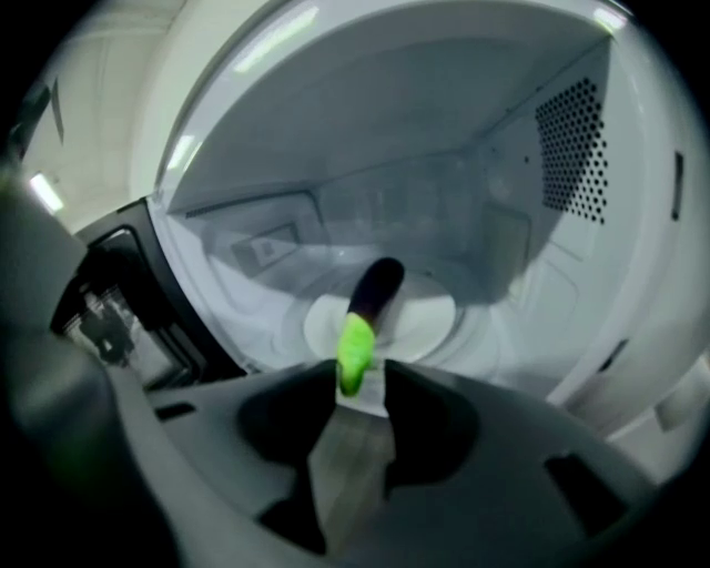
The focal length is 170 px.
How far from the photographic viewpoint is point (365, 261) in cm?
31.6

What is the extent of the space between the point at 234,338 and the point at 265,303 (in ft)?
0.21

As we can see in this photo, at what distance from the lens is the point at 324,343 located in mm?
161

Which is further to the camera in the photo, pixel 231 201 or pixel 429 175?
pixel 429 175

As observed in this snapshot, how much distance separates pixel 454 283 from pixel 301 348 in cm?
20.0

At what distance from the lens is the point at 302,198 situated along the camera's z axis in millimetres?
271

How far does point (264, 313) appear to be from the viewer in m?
0.21

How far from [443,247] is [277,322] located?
281 mm

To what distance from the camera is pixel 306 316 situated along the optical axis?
0.20 meters

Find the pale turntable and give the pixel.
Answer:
[427, 317]

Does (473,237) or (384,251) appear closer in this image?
(473,237)

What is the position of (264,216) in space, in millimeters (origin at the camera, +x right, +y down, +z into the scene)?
(-136, -93, 217)

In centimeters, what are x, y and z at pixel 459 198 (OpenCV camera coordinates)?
(15.6, -12.7, 21.7)

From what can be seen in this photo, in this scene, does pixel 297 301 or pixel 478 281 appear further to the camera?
pixel 297 301

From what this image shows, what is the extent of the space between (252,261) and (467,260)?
0.32 meters

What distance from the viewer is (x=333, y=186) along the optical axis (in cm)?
28.0

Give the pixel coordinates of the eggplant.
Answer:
(376, 290)

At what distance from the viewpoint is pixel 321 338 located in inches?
6.59

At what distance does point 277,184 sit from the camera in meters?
0.20
